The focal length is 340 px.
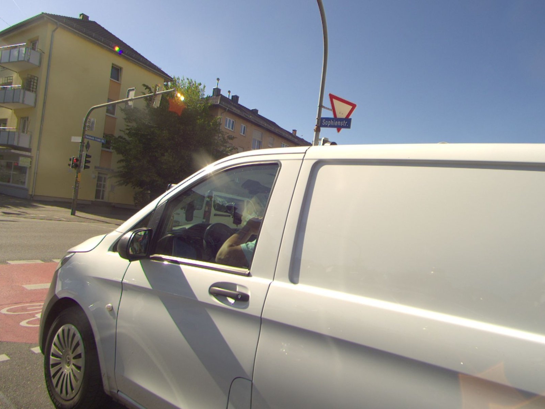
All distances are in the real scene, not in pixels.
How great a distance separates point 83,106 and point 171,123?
7.68 meters

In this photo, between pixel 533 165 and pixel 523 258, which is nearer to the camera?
pixel 533 165

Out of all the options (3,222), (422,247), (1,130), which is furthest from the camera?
(1,130)

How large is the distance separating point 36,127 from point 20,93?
224 centimetres

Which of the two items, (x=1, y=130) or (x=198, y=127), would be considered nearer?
(x=198, y=127)

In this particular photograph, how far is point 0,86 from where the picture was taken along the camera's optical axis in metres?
28.7

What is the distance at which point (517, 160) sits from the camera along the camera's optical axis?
103 centimetres

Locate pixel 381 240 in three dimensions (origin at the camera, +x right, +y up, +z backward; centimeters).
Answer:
(51, -16, -153)

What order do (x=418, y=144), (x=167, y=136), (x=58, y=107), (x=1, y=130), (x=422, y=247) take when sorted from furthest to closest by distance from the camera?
(x=1, y=130)
(x=58, y=107)
(x=167, y=136)
(x=422, y=247)
(x=418, y=144)

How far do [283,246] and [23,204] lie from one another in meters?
22.6

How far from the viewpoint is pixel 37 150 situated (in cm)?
2423

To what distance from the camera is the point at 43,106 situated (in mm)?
24302

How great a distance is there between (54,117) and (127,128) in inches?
218

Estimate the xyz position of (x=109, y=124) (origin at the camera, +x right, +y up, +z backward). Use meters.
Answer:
(-13.25, 6.23, -28.21)

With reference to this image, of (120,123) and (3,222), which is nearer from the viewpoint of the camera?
(3,222)

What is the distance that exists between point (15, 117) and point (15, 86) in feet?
8.05

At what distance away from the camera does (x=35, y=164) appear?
952 inches

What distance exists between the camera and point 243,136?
1644 inches

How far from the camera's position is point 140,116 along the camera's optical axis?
25.4 metres

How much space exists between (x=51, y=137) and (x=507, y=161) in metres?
29.3

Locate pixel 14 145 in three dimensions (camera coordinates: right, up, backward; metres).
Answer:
(-17.25, 3.81, -23.50)

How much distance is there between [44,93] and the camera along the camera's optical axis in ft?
79.8

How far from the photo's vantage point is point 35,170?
24.2 metres
